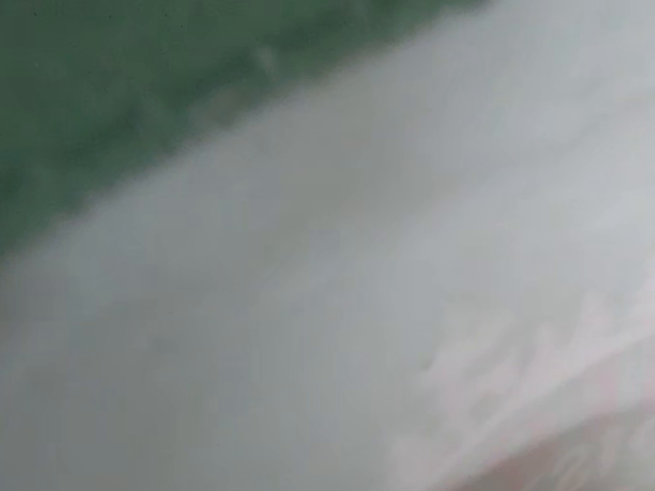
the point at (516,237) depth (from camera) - 52 millimeters
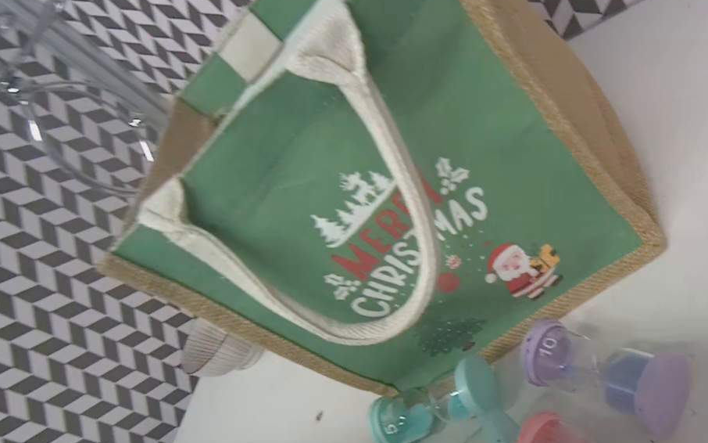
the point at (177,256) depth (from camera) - 330 millimeters
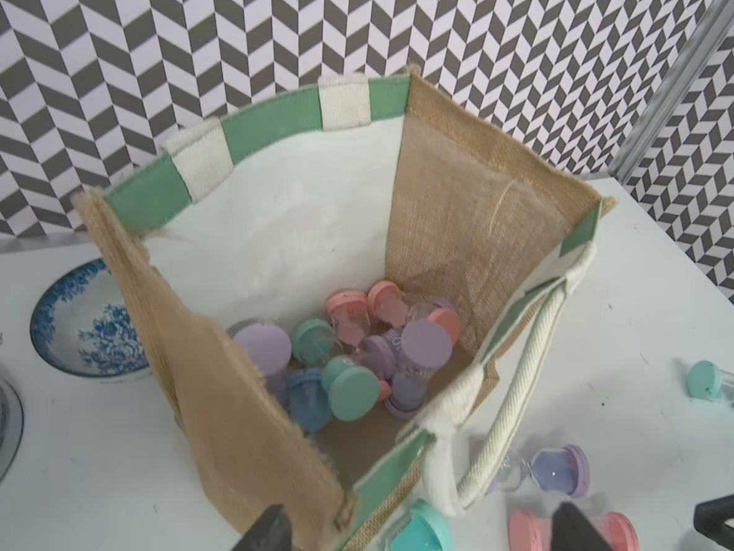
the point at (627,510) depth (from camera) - 390 millimeters
